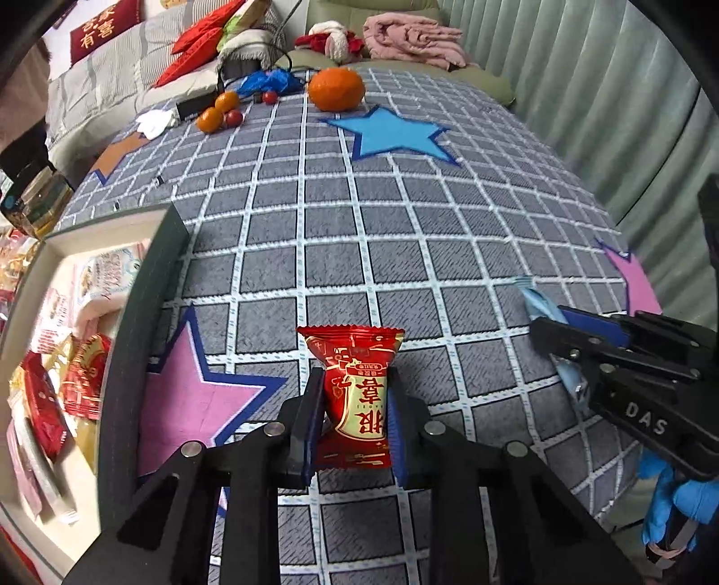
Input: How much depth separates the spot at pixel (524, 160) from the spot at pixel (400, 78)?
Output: 124 millimeters
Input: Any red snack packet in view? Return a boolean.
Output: true
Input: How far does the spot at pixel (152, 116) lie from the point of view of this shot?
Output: 283 millimeters
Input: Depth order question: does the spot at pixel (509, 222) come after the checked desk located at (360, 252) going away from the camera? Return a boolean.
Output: true
